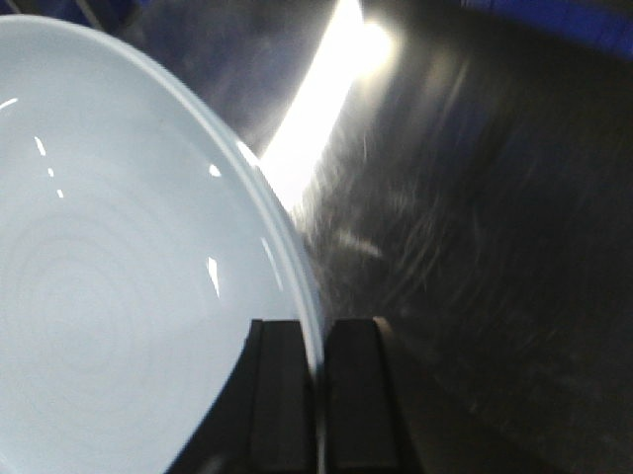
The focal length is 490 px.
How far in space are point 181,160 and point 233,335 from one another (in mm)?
49

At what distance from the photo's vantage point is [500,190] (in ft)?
1.196

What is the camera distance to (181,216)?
13.4 centimetres

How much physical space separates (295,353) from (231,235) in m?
0.042

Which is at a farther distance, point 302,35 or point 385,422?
point 302,35

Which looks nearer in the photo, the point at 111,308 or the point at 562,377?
the point at 111,308

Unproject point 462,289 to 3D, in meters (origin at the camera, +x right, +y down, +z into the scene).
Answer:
(0.101, 0.047, 0.335)

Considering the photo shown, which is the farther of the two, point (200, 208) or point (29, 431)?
point (29, 431)

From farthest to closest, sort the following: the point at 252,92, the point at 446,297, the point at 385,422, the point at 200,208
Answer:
1. the point at 252,92
2. the point at 446,297
3. the point at 200,208
4. the point at 385,422

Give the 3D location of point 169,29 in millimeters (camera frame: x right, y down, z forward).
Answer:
(-145, -192, 490)

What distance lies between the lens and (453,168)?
37.9 centimetres

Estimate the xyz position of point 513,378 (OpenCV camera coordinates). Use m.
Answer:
(0.122, 0.097, 0.303)

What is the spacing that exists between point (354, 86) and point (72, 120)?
1.054ft

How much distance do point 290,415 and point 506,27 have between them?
1.360 ft

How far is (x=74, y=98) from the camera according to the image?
0.136 meters

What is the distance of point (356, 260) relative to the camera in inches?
14.13

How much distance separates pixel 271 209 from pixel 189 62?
1.329ft

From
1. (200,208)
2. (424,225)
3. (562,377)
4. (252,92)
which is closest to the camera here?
(200,208)

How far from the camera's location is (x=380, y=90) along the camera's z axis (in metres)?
0.424

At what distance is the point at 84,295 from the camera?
0.494 feet

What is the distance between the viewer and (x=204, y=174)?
0.127 m

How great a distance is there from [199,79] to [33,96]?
1.096ft

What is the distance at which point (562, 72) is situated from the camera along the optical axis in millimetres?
402
